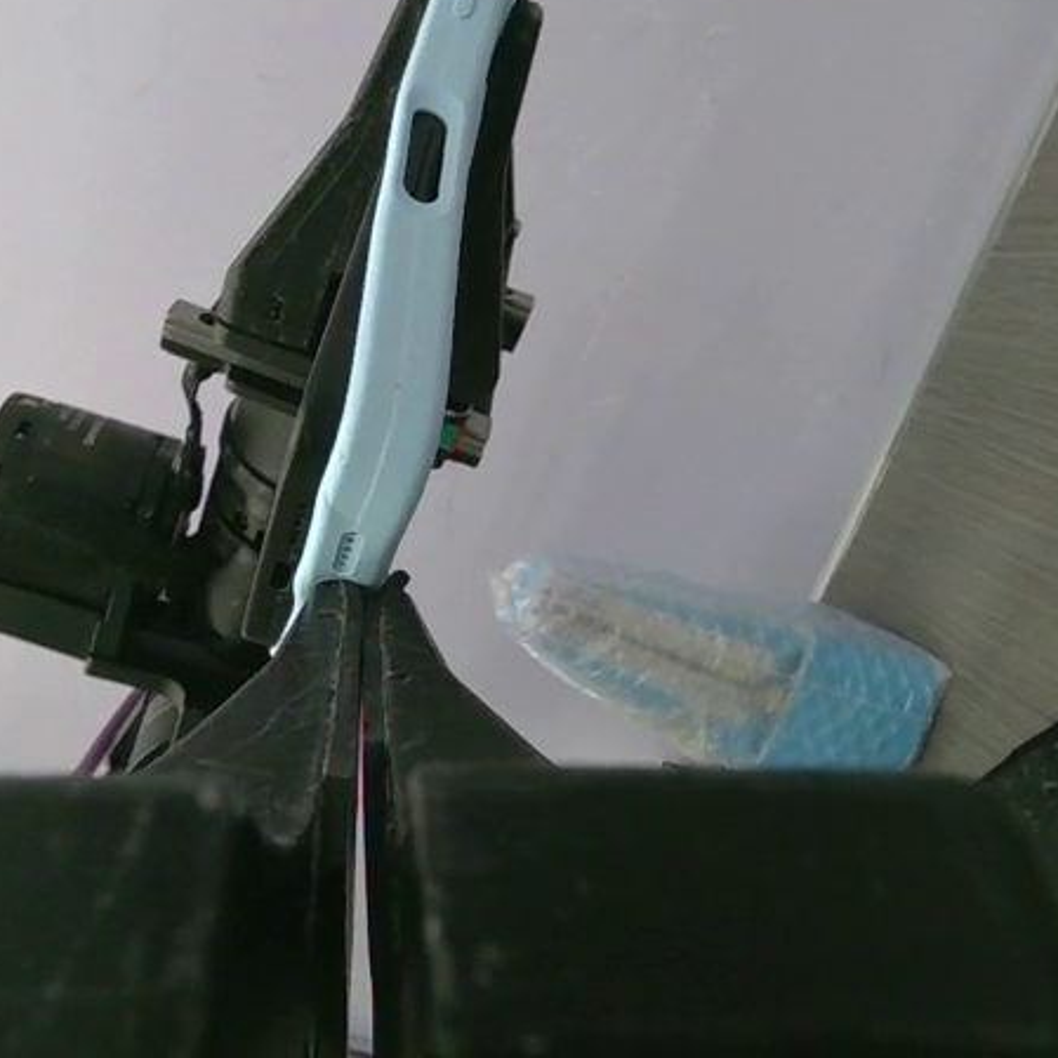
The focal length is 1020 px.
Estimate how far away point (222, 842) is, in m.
0.038
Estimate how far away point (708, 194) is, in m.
0.635
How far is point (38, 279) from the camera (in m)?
0.615
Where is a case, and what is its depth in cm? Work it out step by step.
Location: (399, 328)
Opposite edges: (365, 269), (455, 288)
Size in pixels = sqrt((455 - 365)**2 + (288 - 269)**2) = 92 px
True size ~ 1.3 cm
Depth = focal length * true size / size in pixels = 1020 * 1.3 / 92 = 14.4 cm
